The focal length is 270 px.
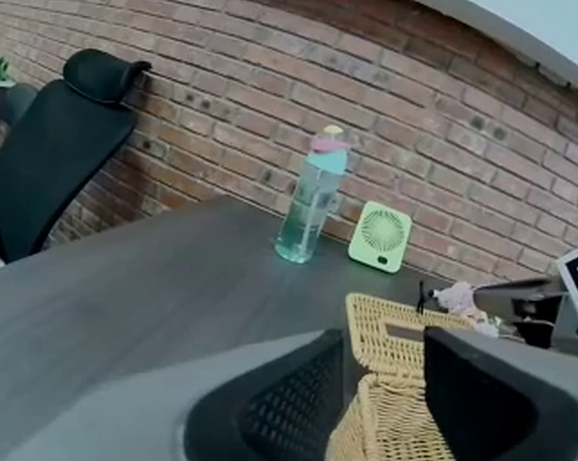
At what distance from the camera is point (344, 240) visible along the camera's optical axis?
75.2 cm

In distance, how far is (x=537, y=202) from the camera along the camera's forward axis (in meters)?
0.550

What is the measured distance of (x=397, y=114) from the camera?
0.623m

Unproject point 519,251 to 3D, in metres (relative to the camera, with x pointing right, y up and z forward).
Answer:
(0.656, -0.083, 0.603)

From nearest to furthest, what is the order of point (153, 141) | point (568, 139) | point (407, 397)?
point (407, 397), point (568, 139), point (153, 141)

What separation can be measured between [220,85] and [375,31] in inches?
18.15

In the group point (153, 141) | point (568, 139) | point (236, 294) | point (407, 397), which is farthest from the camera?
point (153, 141)

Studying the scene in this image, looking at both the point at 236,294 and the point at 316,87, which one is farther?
the point at 316,87

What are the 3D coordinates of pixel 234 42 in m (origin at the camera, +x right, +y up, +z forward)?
(-0.189, 0.526, 0.709)

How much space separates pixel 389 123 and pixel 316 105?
20.4 cm

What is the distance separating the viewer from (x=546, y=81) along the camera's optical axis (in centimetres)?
45.0

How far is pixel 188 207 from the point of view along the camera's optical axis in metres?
0.642

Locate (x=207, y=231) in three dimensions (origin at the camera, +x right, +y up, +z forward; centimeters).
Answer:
(-16.3, -0.3, 57.6)

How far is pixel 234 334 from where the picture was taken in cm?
34.7

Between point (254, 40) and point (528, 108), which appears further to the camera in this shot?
point (254, 40)

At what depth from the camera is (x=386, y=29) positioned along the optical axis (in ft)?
1.873

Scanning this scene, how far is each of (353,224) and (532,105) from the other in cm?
62.1

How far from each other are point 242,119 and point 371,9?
1.542 ft

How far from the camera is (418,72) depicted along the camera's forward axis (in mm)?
575

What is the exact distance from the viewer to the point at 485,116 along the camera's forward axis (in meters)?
0.545

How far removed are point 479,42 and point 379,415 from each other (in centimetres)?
83.8

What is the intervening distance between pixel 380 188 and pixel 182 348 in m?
0.576

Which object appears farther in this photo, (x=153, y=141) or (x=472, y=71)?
(x=153, y=141)
